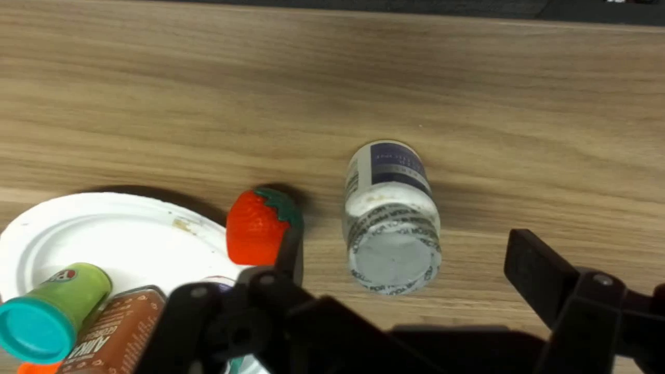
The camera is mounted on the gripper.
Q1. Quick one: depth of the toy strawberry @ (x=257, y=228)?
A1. 21.3 cm

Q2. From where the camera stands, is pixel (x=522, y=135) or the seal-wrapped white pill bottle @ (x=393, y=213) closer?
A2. the seal-wrapped white pill bottle @ (x=393, y=213)

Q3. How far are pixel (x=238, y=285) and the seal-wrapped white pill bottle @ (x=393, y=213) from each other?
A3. 7.0 cm

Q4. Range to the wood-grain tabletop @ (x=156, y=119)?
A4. 22.8 cm

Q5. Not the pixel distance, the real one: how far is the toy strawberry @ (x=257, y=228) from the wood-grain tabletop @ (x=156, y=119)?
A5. 9.1 cm

